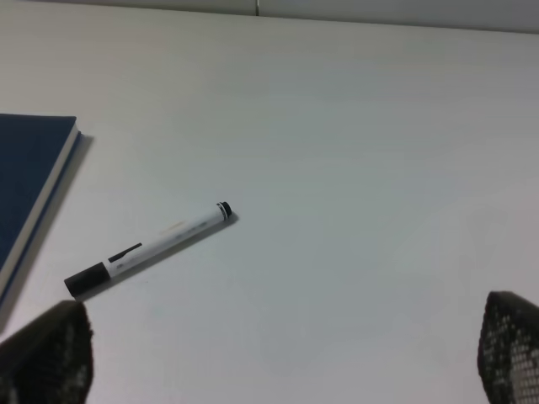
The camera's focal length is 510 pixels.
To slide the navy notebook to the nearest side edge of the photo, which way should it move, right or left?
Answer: Left
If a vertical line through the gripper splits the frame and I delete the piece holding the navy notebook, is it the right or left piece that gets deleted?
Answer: Left
